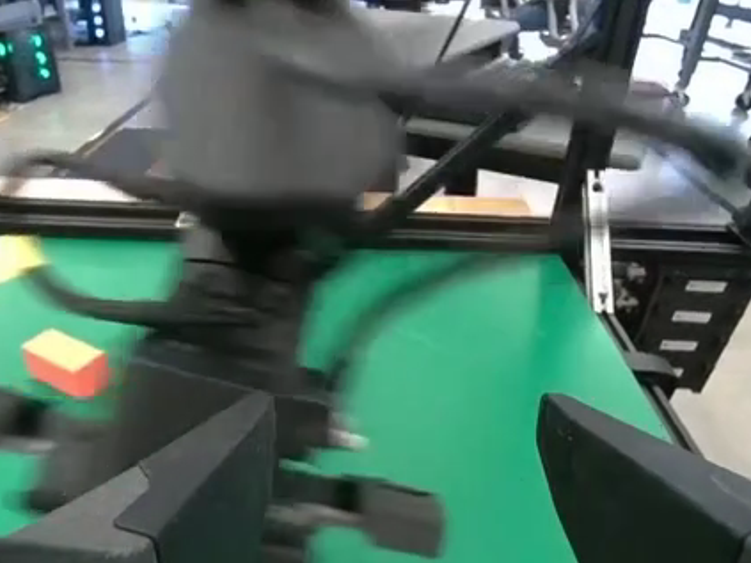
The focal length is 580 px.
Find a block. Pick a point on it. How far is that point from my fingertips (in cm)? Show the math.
Where the fingertips would meet: pixel (407, 424), depth ≈ 11.0 cm
Block: pixel (68, 363), depth ≈ 43.1 cm
Ahead = object depth − fingertip depth = 43.1 − 11.0 = 32.1 cm
Right of the fingertips ≈ -22.5 cm
Down from the fingertips ≈ 1.1 cm
Straight-line distance = √(ahead² + right² + down²) = √(32.1² + (-22.5)² + 1.1²) = 39.2 cm
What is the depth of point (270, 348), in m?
0.20
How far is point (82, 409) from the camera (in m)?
0.43
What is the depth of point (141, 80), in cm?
475.2
